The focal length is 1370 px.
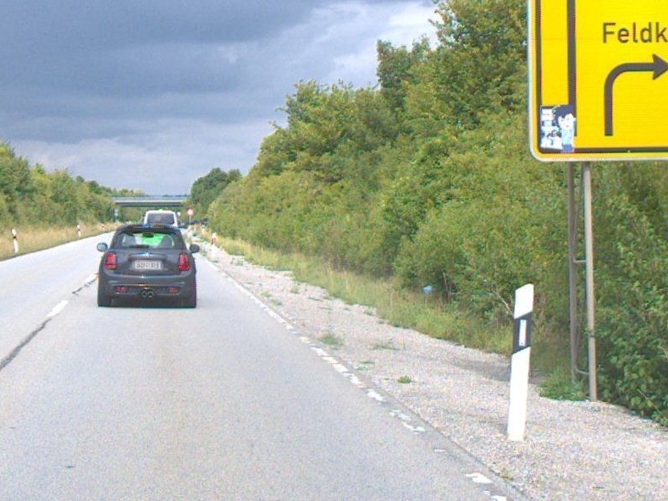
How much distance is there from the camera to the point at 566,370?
15.2 metres

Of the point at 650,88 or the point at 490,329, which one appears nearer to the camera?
the point at 650,88

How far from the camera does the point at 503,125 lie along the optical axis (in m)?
35.0

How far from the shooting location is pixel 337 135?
59967mm

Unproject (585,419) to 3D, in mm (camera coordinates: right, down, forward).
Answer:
(2128, 1369, 12002)

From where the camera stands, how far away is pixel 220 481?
803 cm

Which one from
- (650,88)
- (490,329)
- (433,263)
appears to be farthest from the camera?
(433,263)

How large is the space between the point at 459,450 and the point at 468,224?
1609 cm

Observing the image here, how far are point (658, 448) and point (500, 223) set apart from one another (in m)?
12.2

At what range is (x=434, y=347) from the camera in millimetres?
18720

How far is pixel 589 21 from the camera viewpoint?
12634mm

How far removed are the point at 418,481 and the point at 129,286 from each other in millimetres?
14842

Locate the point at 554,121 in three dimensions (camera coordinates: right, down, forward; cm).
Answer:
(204, -115, 1300)

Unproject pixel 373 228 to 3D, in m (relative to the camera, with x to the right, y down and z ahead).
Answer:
(1.08, -0.61, 38.82)

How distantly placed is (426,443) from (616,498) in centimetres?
185

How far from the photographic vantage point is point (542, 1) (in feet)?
41.4

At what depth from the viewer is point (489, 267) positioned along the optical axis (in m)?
22.1

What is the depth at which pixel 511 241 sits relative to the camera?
71.0 feet

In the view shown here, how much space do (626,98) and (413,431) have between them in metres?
4.23

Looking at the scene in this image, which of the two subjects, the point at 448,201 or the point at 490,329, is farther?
the point at 448,201

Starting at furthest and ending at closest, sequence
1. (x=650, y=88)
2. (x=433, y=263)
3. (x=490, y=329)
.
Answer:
(x=433, y=263), (x=490, y=329), (x=650, y=88)

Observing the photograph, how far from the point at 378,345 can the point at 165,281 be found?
567cm

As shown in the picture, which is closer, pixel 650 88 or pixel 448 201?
pixel 650 88
